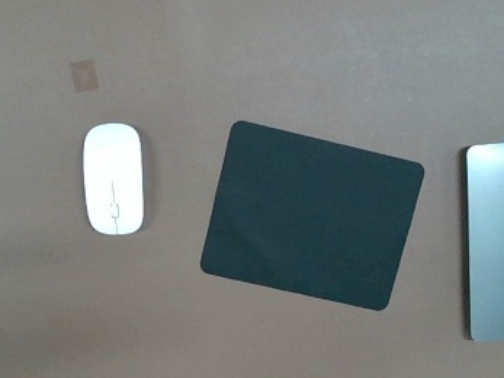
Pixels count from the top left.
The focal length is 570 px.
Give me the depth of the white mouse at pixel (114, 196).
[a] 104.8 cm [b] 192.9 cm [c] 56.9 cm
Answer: c
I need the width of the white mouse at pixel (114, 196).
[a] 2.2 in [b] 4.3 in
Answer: a
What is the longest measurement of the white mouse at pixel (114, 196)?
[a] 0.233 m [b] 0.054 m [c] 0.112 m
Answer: c
